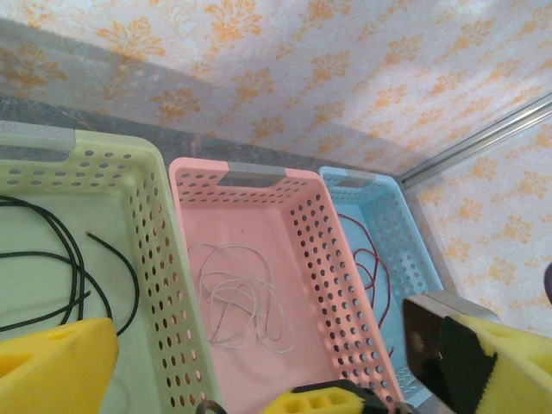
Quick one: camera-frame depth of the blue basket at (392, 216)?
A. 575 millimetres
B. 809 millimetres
A
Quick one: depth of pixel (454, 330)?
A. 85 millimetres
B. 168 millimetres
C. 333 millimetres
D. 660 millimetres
A
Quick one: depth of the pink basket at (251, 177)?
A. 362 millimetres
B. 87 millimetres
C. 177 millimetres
A
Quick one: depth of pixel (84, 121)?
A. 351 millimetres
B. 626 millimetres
A
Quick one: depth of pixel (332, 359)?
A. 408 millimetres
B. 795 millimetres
A
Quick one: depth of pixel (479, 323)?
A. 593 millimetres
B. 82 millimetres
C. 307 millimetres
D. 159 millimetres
B
